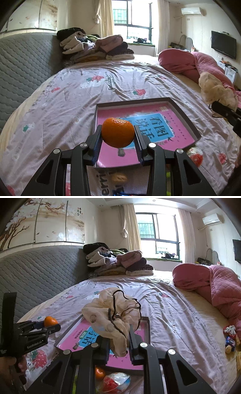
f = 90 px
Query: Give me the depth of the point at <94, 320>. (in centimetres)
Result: 10.1 centimeters
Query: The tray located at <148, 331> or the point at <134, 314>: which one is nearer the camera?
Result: the point at <134, 314>
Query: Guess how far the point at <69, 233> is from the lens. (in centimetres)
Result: 108.5 centimeters
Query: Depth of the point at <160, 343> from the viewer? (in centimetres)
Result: 26.3 centimeters
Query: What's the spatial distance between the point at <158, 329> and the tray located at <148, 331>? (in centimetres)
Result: 5.4 centimeters
